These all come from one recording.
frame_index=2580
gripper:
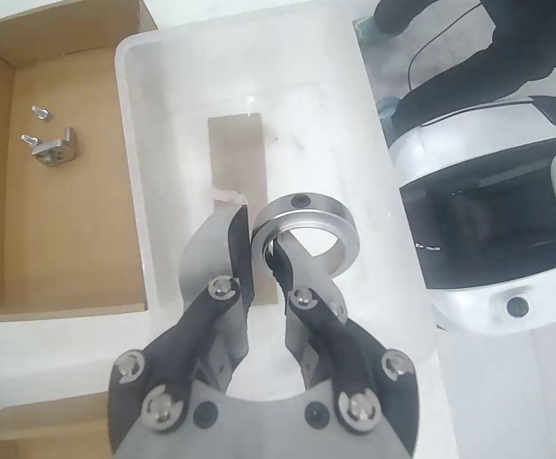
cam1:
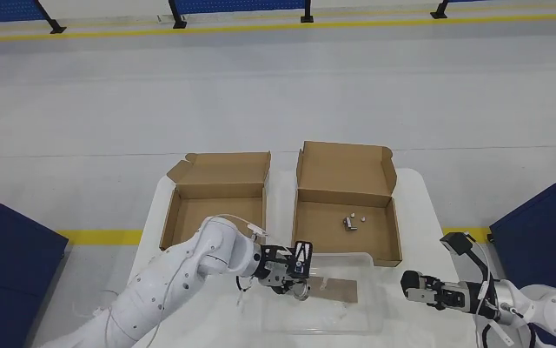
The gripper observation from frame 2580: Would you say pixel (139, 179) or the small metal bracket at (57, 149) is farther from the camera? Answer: the small metal bracket at (57, 149)
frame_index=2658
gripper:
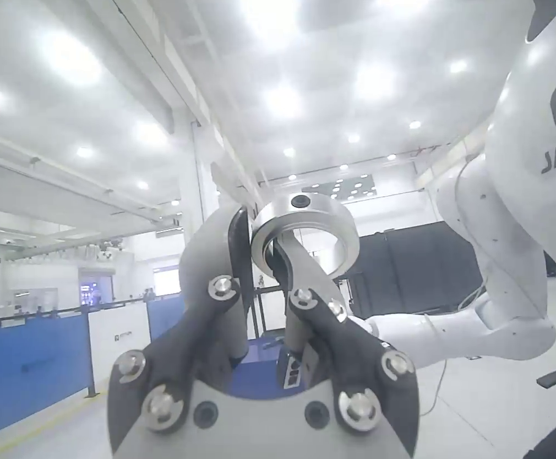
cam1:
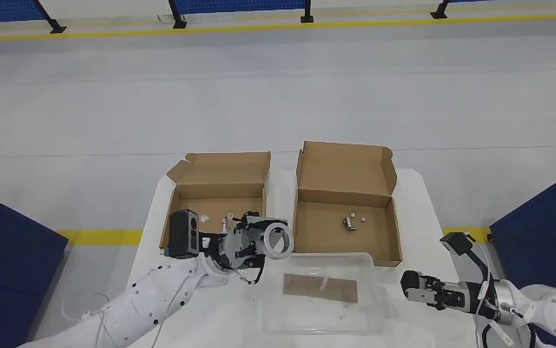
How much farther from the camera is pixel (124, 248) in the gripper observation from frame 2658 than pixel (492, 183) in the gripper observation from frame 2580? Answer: 557.1 cm
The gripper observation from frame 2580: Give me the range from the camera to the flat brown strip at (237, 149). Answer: 29.6 cm
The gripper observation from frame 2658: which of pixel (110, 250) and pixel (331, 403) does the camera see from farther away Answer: pixel (110, 250)
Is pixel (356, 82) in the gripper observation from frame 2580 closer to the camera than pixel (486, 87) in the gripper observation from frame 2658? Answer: yes
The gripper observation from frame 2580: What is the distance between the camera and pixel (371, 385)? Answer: 6.6 cm
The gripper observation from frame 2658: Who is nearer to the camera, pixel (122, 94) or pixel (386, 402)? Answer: pixel (386, 402)
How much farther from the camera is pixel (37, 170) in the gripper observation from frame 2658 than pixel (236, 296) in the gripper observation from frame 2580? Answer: 394.7 cm
